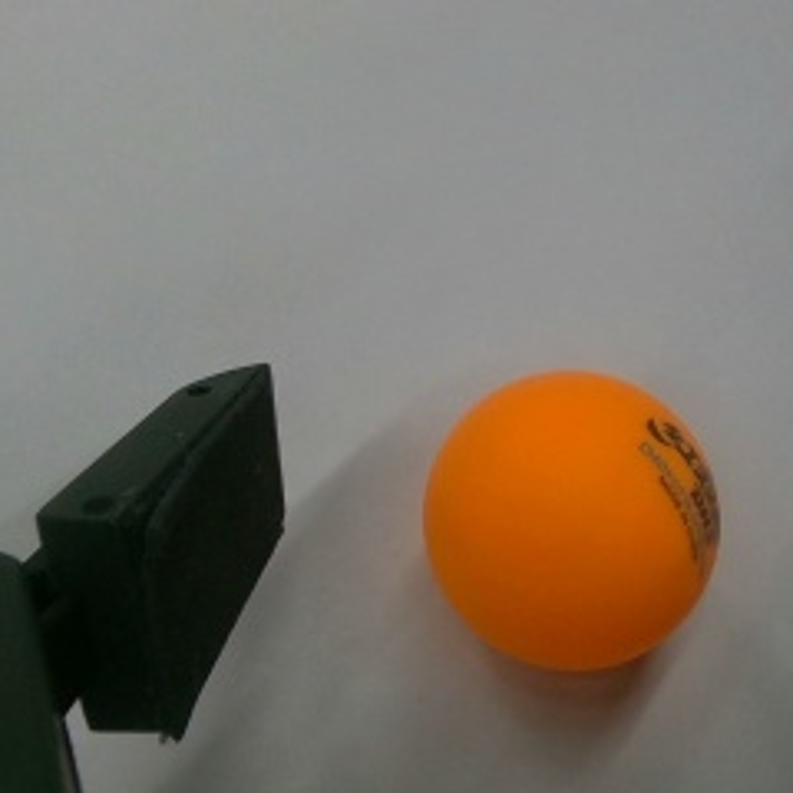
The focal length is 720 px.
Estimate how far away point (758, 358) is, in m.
0.149
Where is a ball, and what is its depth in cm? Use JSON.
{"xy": [566, 517], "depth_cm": 8.5}
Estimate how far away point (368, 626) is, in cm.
10.8
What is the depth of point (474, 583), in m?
0.090
